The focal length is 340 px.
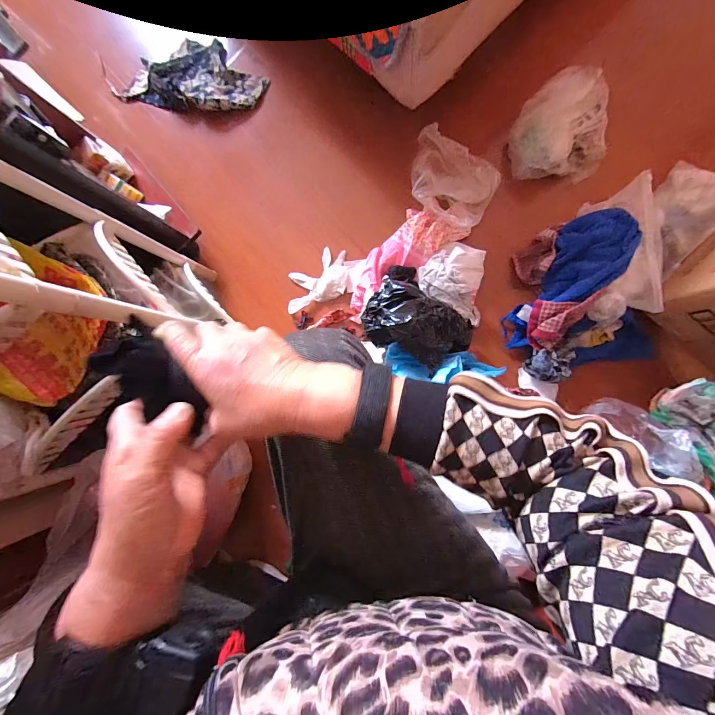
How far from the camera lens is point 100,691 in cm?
20.0

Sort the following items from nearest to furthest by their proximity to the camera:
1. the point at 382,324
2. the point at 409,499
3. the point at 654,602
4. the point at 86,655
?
1. the point at 654,602
2. the point at 86,655
3. the point at 409,499
4. the point at 382,324

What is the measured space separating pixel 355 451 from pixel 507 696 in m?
0.238

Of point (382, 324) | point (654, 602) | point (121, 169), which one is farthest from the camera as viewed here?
point (121, 169)

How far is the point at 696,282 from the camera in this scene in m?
0.563

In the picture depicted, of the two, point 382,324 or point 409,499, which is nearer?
point 409,499

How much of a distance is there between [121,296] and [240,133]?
22.63 inches

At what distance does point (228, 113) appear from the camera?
81.7 cm

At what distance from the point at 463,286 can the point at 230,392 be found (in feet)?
1.851

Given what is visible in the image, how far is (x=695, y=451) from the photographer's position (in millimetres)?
597

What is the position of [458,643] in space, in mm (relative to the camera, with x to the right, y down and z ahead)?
(46, 131, 155)

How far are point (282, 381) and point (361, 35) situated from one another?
2.119 feet

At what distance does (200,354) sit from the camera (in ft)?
0.862

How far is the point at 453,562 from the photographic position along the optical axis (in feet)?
1.125

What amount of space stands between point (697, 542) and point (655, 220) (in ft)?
2.399

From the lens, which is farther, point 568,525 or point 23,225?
point 23,225

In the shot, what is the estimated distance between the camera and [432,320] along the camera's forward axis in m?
0.587

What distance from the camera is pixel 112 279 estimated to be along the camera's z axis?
1.624 feet

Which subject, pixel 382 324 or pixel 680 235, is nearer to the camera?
pixel 382 324

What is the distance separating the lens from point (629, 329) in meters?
0.677

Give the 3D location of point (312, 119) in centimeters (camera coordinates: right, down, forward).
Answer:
(-10.7, -57.0, 81.2)

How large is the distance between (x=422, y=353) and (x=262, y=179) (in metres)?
0.586

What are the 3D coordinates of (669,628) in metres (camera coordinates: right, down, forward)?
(0.129, 0.112, 0.141)
